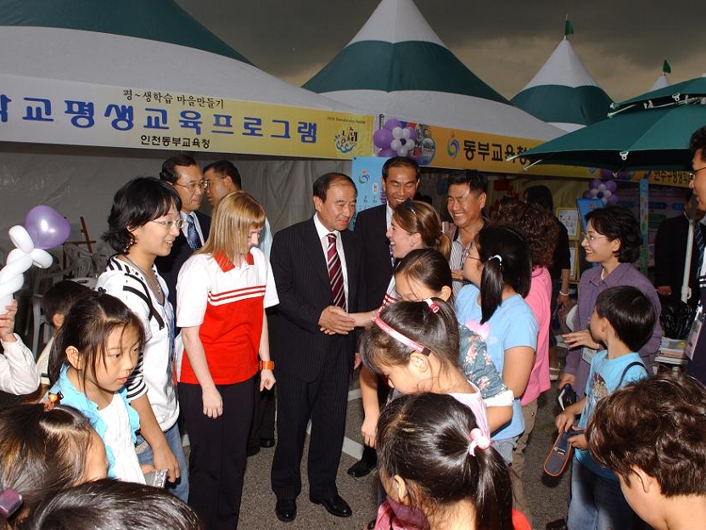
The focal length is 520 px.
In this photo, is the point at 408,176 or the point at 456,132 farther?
the point at 456,132

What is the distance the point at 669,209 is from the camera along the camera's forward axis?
42.6 feet

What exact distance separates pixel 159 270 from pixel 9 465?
193cm

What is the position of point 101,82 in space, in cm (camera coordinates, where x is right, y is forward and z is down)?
(-212, 429, -153)

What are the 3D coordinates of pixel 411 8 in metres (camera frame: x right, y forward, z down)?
(1.01, 9.07, -4.49)

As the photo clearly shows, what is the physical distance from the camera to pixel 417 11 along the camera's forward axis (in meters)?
9.18

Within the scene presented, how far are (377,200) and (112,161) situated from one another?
5081mm

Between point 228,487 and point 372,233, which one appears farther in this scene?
point 372,233

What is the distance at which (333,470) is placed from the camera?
10.1 ft

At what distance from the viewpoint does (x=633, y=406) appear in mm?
1401

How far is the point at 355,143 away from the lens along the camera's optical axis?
5734 mm

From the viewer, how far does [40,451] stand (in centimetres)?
117

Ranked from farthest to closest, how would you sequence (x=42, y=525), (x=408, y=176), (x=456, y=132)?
1. (x=456, y=132)
2. (x=408, y=176)
3. (x=42, y=525)

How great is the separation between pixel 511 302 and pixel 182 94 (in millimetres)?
3723

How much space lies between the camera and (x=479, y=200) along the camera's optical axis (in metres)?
3.57

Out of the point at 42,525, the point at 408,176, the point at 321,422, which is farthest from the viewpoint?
the point at 408,176

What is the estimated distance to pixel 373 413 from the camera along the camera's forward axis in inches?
89.4

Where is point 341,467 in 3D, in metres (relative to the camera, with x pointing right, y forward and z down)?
(-0.08, 3.63, 1.42)

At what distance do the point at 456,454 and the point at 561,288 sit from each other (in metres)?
4.99

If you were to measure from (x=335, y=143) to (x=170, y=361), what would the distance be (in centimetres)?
386

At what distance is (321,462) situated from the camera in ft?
10.1

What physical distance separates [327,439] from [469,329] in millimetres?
1362

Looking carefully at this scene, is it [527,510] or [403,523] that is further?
[527,510]
